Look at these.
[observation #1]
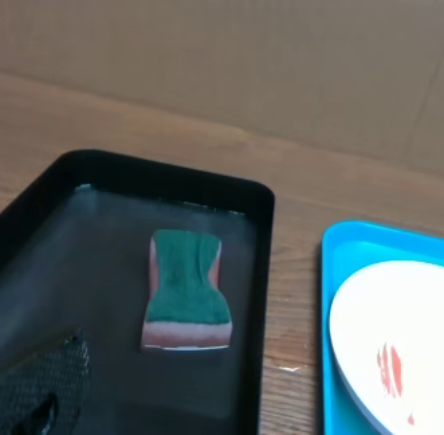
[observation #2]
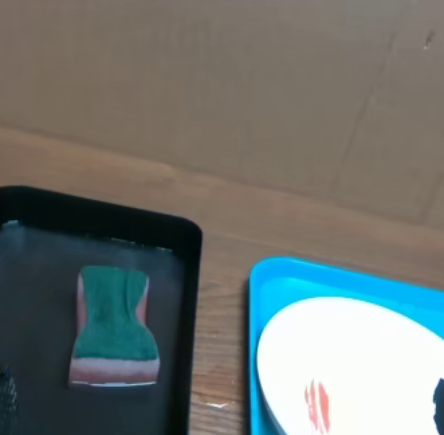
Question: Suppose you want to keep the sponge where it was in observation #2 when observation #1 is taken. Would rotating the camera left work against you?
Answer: yes

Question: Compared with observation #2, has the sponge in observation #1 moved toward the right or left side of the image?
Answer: right

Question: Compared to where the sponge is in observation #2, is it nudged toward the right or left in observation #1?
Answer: right

